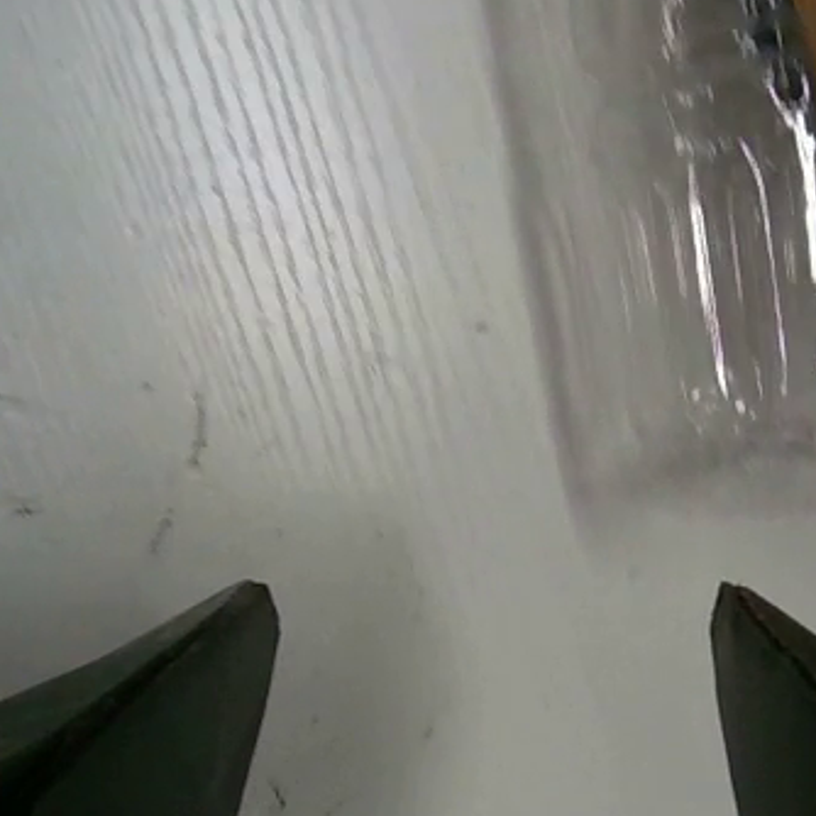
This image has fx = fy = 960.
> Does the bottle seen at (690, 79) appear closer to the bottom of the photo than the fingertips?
no
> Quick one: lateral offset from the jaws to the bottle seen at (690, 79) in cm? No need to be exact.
4 centimeters right
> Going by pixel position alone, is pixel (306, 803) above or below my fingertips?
below
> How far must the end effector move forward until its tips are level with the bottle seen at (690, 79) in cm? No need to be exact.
15 centimeters
